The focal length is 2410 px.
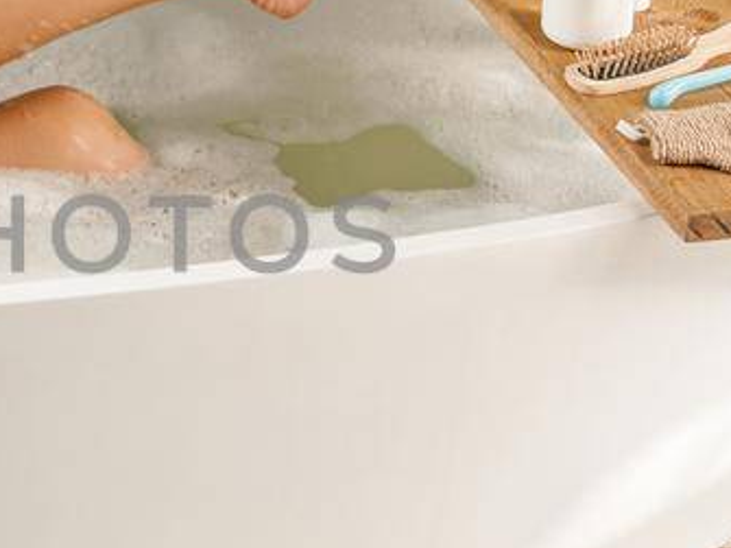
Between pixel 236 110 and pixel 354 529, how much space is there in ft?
3.16

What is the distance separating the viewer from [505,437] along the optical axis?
2001mm

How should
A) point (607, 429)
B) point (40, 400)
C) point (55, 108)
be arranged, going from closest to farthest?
point (40, 400) → point (607, 429) → point (55, 108)

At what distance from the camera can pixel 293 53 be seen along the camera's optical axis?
2.98 metres

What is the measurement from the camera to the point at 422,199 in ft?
8.58

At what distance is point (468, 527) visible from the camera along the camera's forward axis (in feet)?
6.81

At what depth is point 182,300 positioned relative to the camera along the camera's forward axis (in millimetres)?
1739

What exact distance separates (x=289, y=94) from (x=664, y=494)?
86 centimetres

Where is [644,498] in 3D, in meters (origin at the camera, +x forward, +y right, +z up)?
(2.22, 0.24, -0.20)

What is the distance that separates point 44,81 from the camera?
2802 millimetres

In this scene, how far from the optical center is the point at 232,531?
76.0 inches

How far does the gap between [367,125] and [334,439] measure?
990mm

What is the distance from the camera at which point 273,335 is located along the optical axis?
1801mm

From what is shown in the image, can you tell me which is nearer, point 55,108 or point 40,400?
point 40,400

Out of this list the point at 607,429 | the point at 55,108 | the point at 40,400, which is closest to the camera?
the point at 40,400

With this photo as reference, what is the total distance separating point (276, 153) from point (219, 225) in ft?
1.03

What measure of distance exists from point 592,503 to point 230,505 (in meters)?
0.39

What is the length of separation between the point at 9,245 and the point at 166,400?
1.75 ft

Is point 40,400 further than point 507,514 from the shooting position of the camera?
No

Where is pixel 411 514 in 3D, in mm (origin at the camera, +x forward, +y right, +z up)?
(2018, 35, -196)

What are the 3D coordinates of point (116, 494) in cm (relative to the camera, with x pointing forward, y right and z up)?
(184, -19, -17)

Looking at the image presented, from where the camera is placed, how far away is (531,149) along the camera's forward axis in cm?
269
